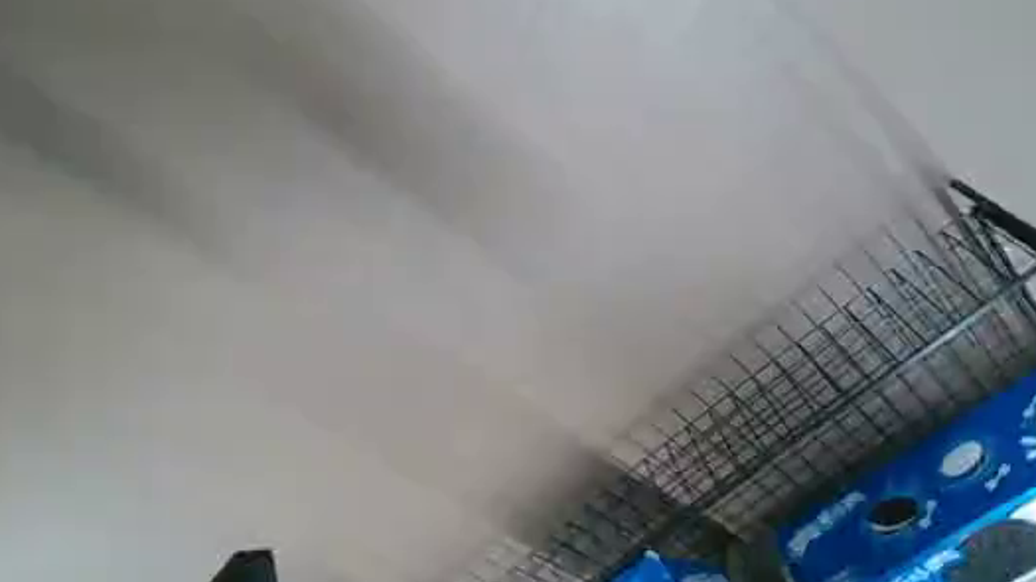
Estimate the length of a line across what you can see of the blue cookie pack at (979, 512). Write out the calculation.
Physical span ≈ 7.7 cm
Edges: (936, 433), (1018, 581)
Apparent span = √((1018 − 936)² + (581 − 433)²) = 169 px
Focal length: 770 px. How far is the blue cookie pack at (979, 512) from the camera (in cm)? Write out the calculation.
Distance = focal length × physical span ÷ apparent span = 770 × 7.7 ÷ 169 = 35.1 cm
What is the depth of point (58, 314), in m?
0.291
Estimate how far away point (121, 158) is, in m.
0.266
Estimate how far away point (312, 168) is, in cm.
27.9
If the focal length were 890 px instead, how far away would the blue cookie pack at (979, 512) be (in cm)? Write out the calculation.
Distance = focal length × physical span ÷ apparent span = 890 × 7.7 ÷ 169 = 40.6 cm
